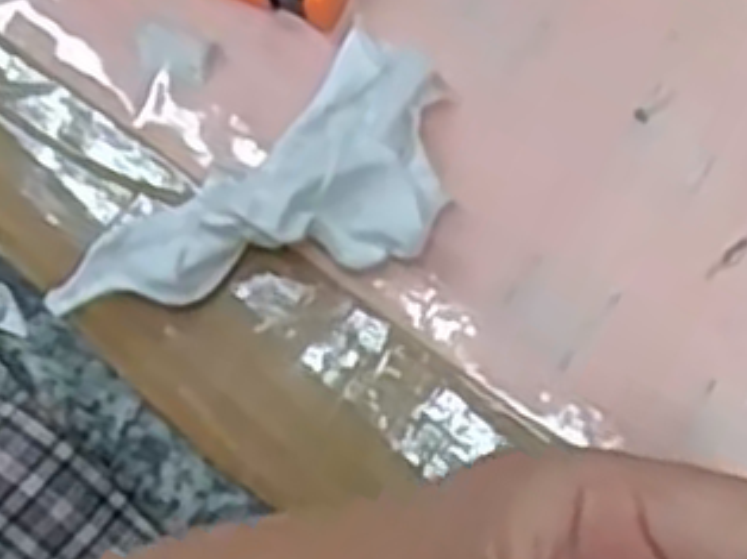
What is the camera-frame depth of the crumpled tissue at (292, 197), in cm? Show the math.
Opposite edges: (58, 313), (388, 44)
Real span across the view: about 8.2 cm
Span in pixels = sqrt((388 - 58)^2 + (313 - 44)^2) = 426 px
Focal length: about 1500 px
Distance = focal length * real span / span in pixels = 1500 * 8.2 / 426 = 28.9 cm
